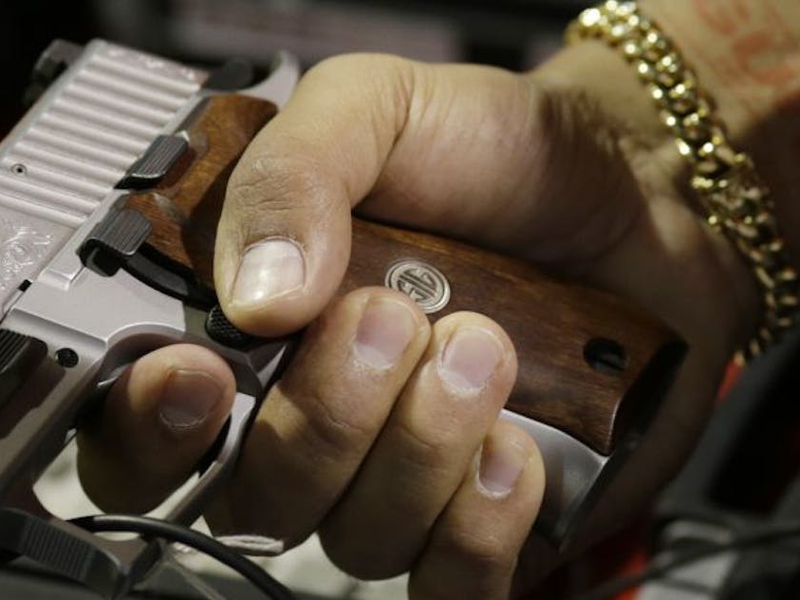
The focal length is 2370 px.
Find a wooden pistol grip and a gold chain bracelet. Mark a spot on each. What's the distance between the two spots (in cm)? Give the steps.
Wooden pistol grip: at (536, 309), depth ≈ 43.9 cm
Gold chain bracelet: at (705, 159), depth ≈ 51.8 cm
Gap in the image plane ≈ 5.9 cm
Depth gap = 51.8 − 43.9 = 7.9 cm
Distance = √(gap in the image plane² + depth gap²) = √(5.9² + 7.9²) = 9.9 cm
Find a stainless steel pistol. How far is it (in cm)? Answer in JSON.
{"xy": [24, 383], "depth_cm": 40.2}
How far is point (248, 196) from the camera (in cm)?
44.0
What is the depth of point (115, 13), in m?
0.734
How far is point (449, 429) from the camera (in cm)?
43.6
